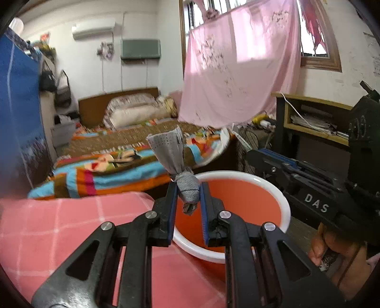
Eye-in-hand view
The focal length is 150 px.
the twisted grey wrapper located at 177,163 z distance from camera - 0.117 m
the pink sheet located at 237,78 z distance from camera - 1.080 m
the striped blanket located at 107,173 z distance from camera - 0.538 m
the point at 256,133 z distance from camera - 0.707 m
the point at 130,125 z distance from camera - 1.783 m
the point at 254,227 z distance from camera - 0.070 m
